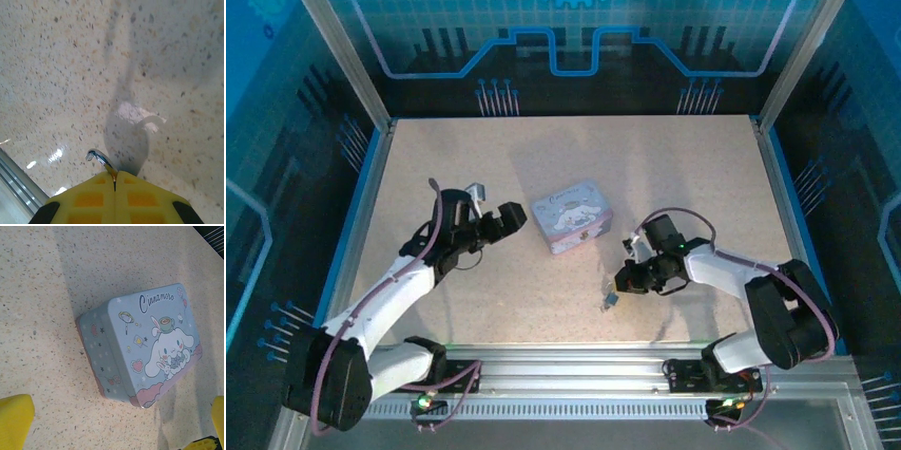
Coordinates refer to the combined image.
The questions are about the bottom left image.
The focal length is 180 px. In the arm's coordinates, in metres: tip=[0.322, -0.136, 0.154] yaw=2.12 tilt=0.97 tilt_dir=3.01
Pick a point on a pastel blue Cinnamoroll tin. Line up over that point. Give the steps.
Pastel blue Cinnamoroll tin: at (147, 343)
Going straight down, the gripper lands at: (33, 390)
Error right in the picture: about 0.101 m
Error up in the picture: about 0.056 m
Picture right, in the arm's axes = (cos(yaw), sin(yaw)) = (cos(2.12), sin(2.12)) = (-0.522, 0.853)
Picture up, in the arm's axes = (-sin(yaw), cos(yaw)) = (-0.853, -0.522)
Move = error right * picture right + error up * picture up = 0.101 * (-0.522, 0.853) + 0.056 * (-0.853, -0.522) = (-0.100, 0.057) m
New position = tip + move = (0.322, -0.136) + (-0.100, 0.057) = (0.222, -0.079) m
Length of the move = sqrt((-0.100)^2 + 0.057^2) = 0.115 m
Lined up to begin with (within 0.02 m)? 0.115 >= 0.02, so no
